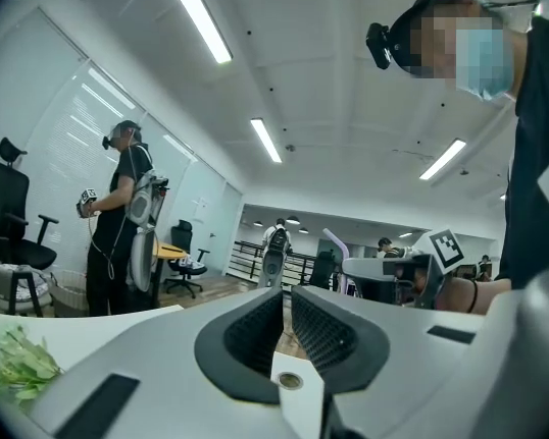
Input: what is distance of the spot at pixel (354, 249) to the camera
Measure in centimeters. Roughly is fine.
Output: 625
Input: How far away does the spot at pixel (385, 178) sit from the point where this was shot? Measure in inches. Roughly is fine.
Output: 141
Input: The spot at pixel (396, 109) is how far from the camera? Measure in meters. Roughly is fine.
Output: 1.92
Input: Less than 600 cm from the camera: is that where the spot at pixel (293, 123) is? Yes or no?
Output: yes
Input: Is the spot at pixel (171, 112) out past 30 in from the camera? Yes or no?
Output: yes
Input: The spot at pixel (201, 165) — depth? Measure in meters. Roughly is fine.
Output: 2.77
